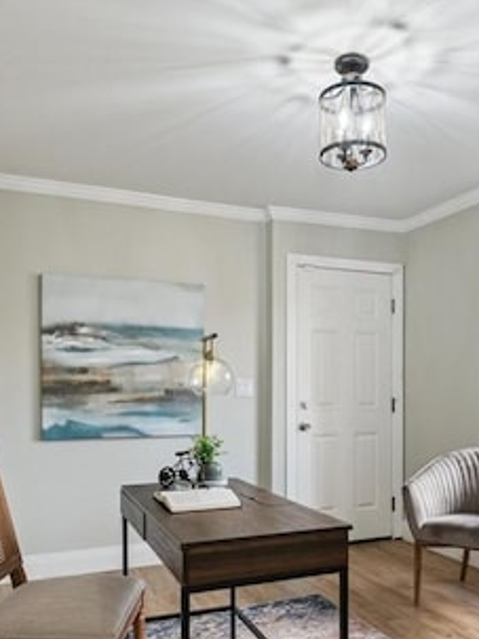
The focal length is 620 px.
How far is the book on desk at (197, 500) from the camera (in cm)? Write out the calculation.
Edge pixels: (159, 503), (238, 497)
Real span ≈ 27.5 cm
Apparent span = √((238 − 159)² + (503 − 497)²) = 79 px
Distance from the camera = focal length × real span / apparent span = 620 × 27.5 / 79 = 215.8 cm
